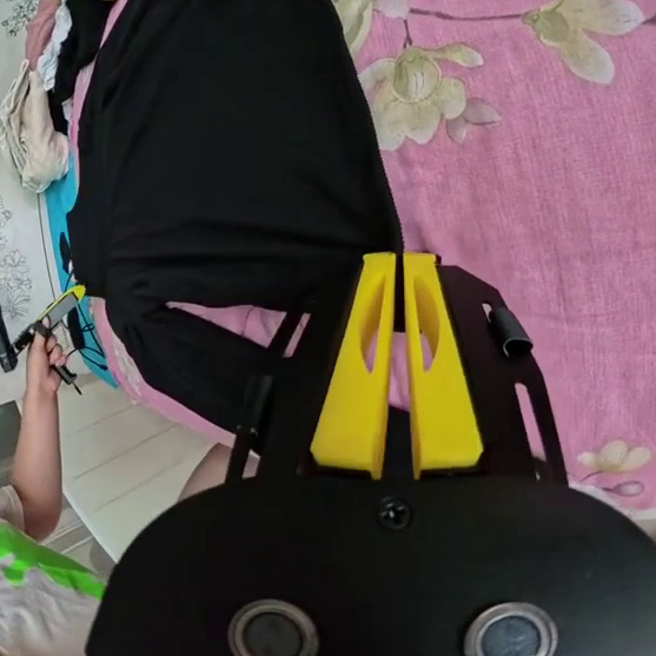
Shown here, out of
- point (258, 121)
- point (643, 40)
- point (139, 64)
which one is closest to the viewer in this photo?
point (643, 40)

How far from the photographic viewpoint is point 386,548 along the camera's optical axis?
47 millimetres

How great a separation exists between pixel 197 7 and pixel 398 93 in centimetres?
22.5

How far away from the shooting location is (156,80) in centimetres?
24.0

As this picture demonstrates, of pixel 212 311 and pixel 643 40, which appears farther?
pixel 212 311

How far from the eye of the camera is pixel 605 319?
4.14 inches

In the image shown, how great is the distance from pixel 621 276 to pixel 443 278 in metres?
0.078

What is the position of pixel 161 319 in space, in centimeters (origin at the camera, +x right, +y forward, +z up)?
(-17.7, 33.7, 0.2)

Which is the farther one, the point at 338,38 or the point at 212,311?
the point at 212,311

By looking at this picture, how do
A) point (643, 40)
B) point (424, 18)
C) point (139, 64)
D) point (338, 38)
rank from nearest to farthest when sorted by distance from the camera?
point (643, 40)
point (424, 18)
point (338, 38)
point (139, 64)

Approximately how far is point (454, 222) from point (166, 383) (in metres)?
0.358

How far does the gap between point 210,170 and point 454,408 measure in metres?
0.235

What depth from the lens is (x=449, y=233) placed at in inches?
5.35

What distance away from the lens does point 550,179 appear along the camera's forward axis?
0.099 meters

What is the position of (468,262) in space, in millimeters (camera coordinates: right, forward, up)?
(62, 136, 28)

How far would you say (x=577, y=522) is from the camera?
0.042 meters

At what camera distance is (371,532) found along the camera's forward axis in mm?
49

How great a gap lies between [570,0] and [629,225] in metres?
0.097

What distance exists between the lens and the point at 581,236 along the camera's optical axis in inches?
3.92

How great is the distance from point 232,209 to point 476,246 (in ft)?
0.548

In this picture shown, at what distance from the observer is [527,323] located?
128 millimetres

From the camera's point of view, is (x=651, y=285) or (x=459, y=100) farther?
(x=459, y=100)

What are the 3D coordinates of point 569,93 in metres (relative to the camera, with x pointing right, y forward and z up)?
(0.089, 0.080, 0.085)
